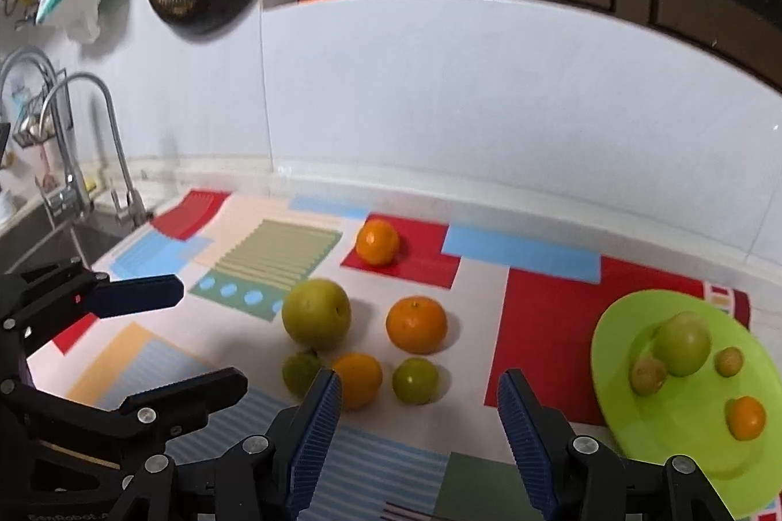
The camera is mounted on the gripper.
- Does the green round fruit at (x=415, y=378) have a width larger than 0.07 metres?
= no
- I'm trying to figure out the layout here. Is the green round fruit at (x=415, y=378) on the left or the right of the green plate at (x=668, y=423) in the photo?
= left
- right or left: to end up in the horizontal centre of the frame, which way does the sink tap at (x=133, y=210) move?
= right
- To get to the green plate at (x=668, y=423), which way along the depth axis does the sink tap move, closer to the camera or farther from it?
= closer
